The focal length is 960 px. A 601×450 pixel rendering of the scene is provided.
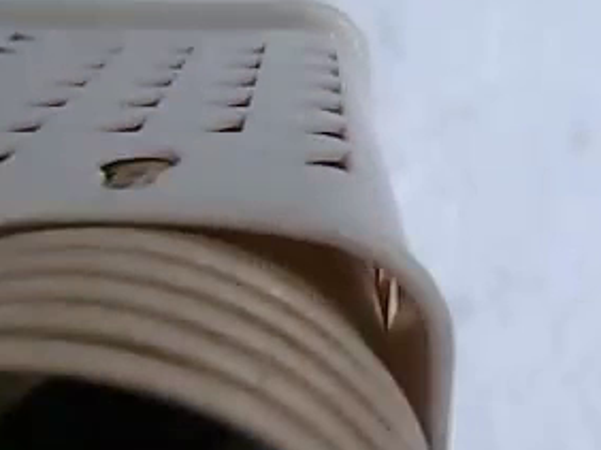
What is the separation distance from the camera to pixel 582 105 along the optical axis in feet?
0.899

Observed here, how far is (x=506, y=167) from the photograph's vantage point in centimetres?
27.6

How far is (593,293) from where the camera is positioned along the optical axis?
0.275 metres

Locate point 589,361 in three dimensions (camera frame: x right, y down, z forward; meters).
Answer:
(0.082, 0.038, 0.276)

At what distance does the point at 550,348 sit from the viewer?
27.6cm

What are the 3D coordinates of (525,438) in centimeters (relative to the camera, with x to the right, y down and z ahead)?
(6.4, 6.0, 27.7)

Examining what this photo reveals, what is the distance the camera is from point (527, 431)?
0.277 metres

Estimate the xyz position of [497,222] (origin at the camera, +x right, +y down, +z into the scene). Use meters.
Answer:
(0.057, -0.001, 0.276)

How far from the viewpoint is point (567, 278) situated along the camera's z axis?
276 millimetres

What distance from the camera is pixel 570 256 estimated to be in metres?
0.276

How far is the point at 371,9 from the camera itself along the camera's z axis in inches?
10.89

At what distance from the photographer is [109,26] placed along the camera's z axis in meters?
0.279

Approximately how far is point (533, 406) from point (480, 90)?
9.1 centimetres
